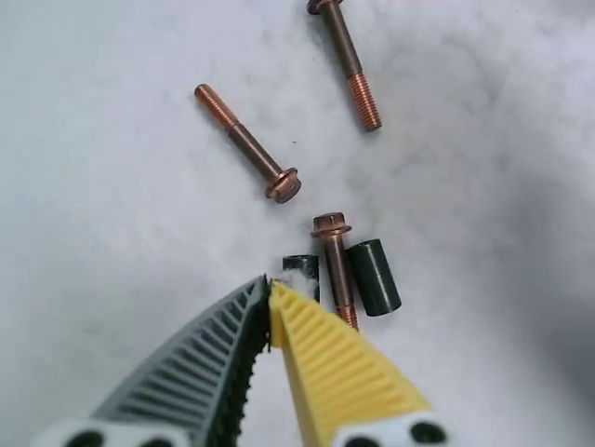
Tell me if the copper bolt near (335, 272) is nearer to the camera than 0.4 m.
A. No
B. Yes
B. Yes
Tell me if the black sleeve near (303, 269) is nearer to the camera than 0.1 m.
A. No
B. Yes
A. No
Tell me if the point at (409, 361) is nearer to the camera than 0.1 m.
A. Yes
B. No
B. No
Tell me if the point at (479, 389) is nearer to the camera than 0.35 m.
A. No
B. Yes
B. Yes
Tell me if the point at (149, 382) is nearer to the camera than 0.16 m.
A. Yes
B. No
A. Yes
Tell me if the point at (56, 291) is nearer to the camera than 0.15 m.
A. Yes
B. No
B. No
